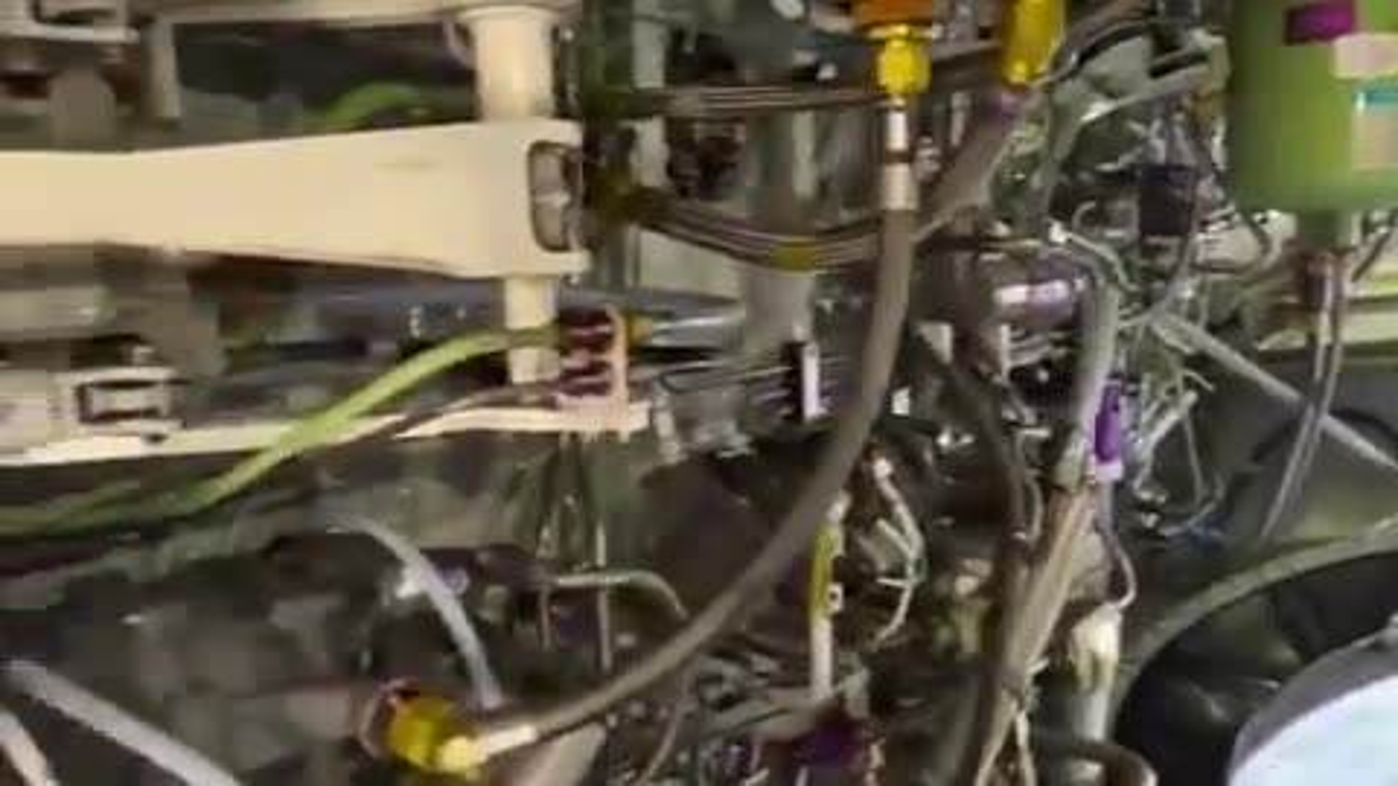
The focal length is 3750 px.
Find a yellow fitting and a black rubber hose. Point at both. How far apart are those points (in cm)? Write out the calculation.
Yellow fitting: at (432, 737), depth ≈ 218.6 cm
Black rubber hose: at (787, 528), depth ≈ 227.7 cm
Gap across the image ≈ 24.0 cm
Depth gap = 227.7 - 218.6 = 9.1 cm
Distance = √(gap across the image² + depth gap²) = √(24.0² + 9.1²) = 25.7 cm
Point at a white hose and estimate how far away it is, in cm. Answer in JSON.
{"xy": [444, 609], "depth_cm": 231.9}
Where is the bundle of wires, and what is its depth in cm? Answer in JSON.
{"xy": [747, 100], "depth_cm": 240.5}
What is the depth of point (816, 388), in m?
2.714
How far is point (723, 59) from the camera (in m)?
2.692
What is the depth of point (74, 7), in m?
2.038
